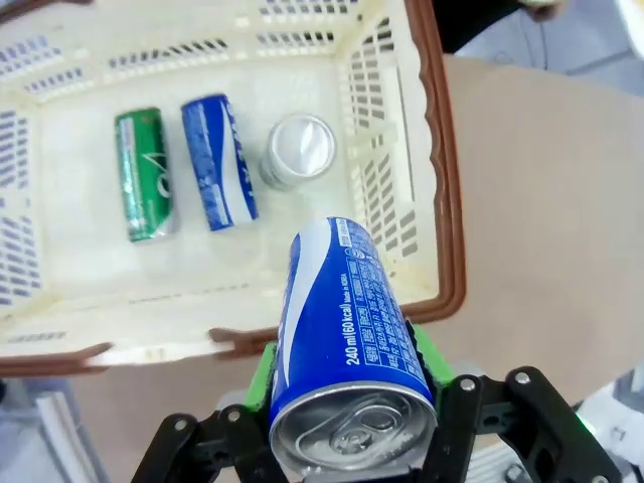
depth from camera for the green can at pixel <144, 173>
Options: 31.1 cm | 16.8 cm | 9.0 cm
31.1 cm

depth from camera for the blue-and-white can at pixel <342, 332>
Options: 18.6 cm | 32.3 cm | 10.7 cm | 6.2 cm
10.7 cm

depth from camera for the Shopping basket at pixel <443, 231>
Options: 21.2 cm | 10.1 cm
21.2 cm

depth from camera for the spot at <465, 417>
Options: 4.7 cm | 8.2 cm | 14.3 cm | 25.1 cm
8.2 cm

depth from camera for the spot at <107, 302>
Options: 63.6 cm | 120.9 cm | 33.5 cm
33.5 cm

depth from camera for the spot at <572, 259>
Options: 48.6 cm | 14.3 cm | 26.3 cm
48.6 cm

